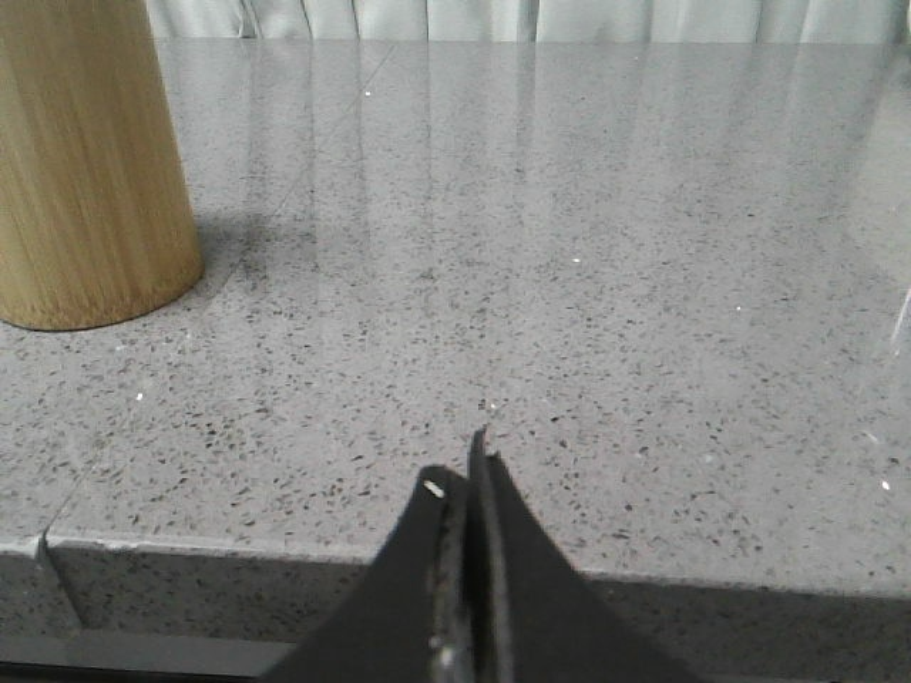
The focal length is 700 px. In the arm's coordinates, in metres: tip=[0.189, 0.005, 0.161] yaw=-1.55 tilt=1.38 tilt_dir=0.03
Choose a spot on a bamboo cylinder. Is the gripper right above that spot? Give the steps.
Bamboo cylinder: at (100, 245)
Where the gripper would land: below the picture
Error right in the picture ≈ -0.130 m
Error up in the picture ≈ 0.147 m
Picture right, in the arm's axes = (cos(yaw), sin(yaw)) = (cos(-1.55), sin(-1.55)) = (0.021, -1.000)
Picture up, in the arm's axes = (-sin(yaw), cos(yaw)) = (1.000, 0.021)
Move = error right × picture right + error up × picture up = -0.130 × (0.021, -1.000) + 0.147 × (1.000, 0.021) = (0.144, 0.133) m
Target = tip + move = (0.189, 0.005) + (0.144, 0.133) = (0.333, 0.138) m
Distance to move = √(0.144² + 0.133²) = 0.196 m
Lined up (within 0.02 m)? 0.196 ≥ 0.02, so no
